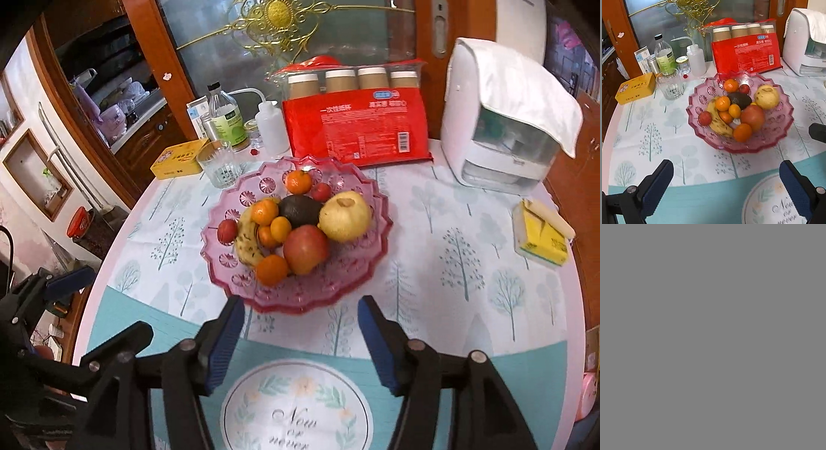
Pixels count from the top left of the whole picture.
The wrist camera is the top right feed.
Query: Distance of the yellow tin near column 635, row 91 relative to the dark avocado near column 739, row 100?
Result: ~405 millimeters
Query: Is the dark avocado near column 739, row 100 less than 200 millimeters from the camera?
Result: no
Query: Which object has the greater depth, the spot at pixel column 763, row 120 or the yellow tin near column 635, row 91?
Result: the yellow tin near column 635, row 91
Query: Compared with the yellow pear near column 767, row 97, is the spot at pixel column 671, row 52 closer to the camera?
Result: no
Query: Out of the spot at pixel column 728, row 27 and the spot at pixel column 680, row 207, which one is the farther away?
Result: the spot at pixel column 728, row 27
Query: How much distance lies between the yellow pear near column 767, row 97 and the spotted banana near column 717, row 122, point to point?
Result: ~137 millimeters
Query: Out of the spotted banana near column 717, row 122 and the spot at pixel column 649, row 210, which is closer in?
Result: the spot at pixel column 649, row 210
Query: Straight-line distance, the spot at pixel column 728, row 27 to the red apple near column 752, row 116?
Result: ~307 millimeters
